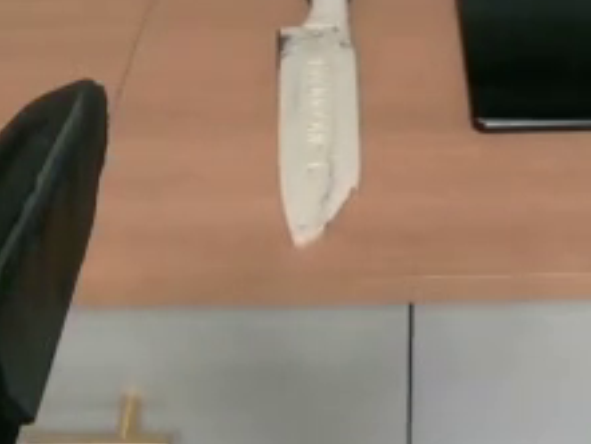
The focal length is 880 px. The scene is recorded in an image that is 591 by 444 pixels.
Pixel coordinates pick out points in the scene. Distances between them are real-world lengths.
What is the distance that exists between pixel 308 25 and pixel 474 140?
0.111 metres

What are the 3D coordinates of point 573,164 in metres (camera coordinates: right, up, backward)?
(0.128, 0.026, -0.392)

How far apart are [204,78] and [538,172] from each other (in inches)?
6.99

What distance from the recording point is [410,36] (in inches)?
18.12

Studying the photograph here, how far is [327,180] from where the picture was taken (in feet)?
1.287

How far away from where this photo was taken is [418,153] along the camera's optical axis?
405 millimetres

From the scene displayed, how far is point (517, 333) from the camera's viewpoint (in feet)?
1.462

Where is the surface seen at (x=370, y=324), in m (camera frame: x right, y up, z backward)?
(0.039, -0.051, -0.449)

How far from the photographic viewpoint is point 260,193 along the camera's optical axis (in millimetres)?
399

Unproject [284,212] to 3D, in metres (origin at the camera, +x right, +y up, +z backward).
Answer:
(-0.004, 0.005, -0.389)

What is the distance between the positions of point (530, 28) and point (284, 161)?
0.526 ft

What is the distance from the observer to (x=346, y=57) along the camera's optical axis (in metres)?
0.438

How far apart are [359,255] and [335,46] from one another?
0.395ft

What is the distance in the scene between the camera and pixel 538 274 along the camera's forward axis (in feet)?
1.200

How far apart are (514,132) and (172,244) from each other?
6.55 inches

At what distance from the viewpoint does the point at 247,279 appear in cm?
38.1

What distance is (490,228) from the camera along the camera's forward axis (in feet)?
1.238
